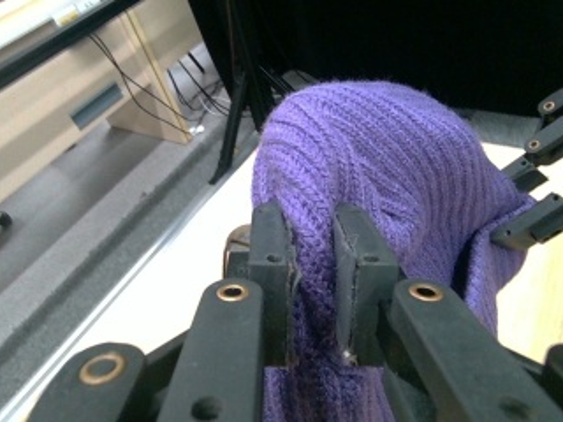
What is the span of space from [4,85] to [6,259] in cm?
91.0

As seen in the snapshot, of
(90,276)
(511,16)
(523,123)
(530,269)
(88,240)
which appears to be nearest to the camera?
(530,269)

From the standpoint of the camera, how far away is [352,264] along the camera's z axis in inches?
3.15

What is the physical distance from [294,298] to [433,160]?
0.08 meters

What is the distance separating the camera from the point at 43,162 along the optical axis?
1201 mm

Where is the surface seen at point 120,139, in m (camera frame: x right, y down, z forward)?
(-0.775, -0.343, 1.803)

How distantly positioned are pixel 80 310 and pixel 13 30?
0.83 metres

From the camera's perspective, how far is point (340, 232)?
8.9cm

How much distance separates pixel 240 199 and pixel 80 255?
1.08 m

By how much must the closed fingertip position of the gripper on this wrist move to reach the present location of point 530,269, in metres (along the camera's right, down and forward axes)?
(0.229, 0.048, 0.252)

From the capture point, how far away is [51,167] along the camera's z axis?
176.8 cm

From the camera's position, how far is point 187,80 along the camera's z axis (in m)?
2.01

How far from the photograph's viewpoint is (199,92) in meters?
1.92

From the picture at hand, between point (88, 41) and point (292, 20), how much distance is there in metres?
0.70

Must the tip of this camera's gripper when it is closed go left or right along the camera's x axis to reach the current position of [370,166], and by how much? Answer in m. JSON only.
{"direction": "right", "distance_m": 0.023}

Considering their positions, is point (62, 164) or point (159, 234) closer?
point (159, 234)

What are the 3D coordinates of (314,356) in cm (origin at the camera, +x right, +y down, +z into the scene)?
(0.8, 3.5, 9.1)

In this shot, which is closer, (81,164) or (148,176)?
(148,176)

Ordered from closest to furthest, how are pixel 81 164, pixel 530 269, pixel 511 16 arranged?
pixel 530 269
pixel 511 16
pixel 81 164

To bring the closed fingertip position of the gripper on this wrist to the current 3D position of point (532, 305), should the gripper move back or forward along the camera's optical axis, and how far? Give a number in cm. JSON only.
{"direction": "forward", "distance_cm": 23.1}

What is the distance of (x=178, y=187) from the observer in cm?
148.1

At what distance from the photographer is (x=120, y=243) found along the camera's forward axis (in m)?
1.34

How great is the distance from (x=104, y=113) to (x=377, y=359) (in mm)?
1462

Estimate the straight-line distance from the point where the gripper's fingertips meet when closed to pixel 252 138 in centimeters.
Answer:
150.6

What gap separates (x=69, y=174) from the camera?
169.9cm

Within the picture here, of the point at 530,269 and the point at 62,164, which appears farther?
the point at 62,164

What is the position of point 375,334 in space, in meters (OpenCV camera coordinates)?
(0.020, 0.026, 0.081)
